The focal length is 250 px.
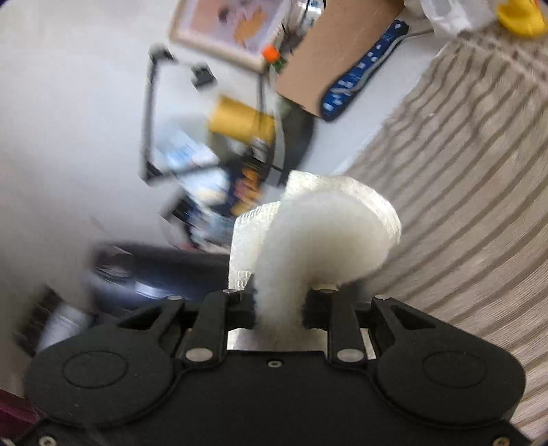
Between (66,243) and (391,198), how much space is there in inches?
52.60

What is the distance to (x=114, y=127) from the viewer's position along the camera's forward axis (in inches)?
21.98

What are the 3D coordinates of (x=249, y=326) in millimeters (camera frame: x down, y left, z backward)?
(40, 10, -93)

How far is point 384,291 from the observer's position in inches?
7.39

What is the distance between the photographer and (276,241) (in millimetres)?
116

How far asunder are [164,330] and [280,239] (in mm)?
66

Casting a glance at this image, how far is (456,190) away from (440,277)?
6.2 centimetres

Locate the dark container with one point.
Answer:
(157, 271)

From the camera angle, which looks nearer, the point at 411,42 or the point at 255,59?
the point at 411,42

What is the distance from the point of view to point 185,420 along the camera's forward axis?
35 millimetres

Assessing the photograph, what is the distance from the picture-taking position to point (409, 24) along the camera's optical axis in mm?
221

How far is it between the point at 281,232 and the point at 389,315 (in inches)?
2.41

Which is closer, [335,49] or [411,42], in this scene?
[411,42]

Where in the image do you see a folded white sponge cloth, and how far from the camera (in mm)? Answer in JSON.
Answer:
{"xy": [325, 233], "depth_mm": 114}

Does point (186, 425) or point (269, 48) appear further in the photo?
point (269, 48)

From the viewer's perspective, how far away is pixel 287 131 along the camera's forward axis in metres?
0.443

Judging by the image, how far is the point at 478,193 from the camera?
0.130 metres

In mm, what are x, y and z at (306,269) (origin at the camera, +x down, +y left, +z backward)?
(20, -13, -108)

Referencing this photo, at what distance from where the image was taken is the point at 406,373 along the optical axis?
0.046 metres
